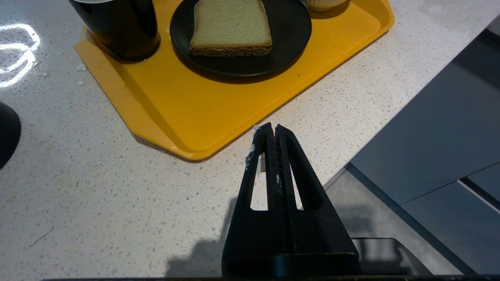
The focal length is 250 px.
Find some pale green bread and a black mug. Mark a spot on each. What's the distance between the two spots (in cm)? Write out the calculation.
Pale green bread: pixel (231, 25), depth ≈ 35.2 cm
Black mug: pixel (118, 20), depth ≈ 28.3 cm
Gap across the image ≈ 12.5 cm
Depth gap = 35.2 - 28.3 = 6.9 cm
Straight-line distance = √(gap across the image² + depth gap²) = √(12.5² + 6.9²) = 14.3 cm
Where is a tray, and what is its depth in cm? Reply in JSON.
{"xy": [188, 110], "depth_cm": 31.3}
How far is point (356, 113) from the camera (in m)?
0.316
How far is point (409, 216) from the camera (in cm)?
103.6
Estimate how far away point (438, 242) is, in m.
0.980
